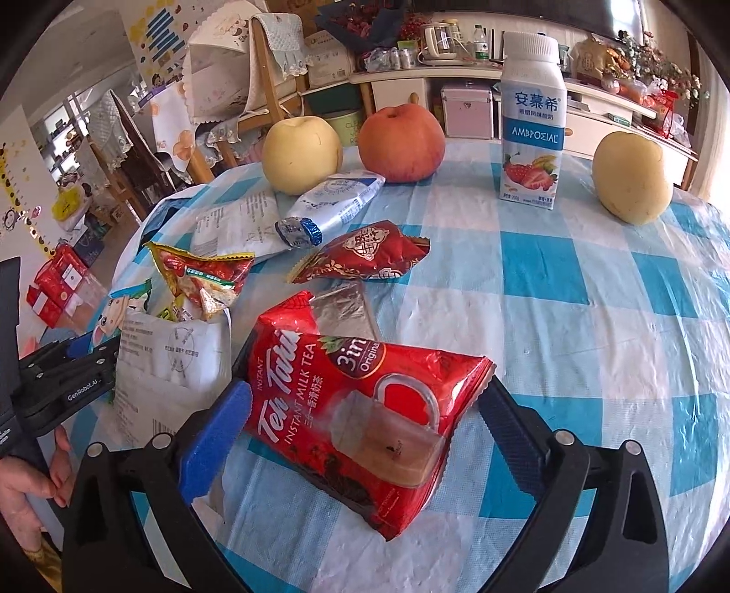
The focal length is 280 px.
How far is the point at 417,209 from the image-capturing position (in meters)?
0.206

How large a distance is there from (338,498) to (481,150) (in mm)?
323

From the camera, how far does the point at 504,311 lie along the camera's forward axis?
0.137 metres

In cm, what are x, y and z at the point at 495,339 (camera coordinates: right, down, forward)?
(6.4, 1.9, 12.9)

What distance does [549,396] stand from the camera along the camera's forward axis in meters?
0.104

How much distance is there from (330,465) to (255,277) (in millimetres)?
149

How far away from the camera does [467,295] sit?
0.489ft

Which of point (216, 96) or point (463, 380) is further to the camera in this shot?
point (216, 96)

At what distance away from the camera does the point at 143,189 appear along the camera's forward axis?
1.077 m

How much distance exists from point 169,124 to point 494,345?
1.450 metres

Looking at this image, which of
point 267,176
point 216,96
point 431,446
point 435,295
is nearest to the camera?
point 431,446

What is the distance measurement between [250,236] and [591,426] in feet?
0.825

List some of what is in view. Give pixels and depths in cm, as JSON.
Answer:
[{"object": "apple", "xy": [401, 141], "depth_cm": 19.6}, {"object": "small red wrapper", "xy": [365, 255], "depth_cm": 15.0}, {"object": "red instant milk tea packet", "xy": [346, 365], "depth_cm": 9.3}, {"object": "yogurt bottle", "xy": [531, 123], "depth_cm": 13.6}]

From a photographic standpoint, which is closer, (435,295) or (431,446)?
(431,446)

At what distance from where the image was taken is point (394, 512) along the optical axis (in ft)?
0.246

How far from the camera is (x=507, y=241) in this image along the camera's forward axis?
16.8cm

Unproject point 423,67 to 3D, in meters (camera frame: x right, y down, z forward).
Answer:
(0.240, -1.002, 0.873)

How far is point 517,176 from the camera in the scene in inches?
6.84
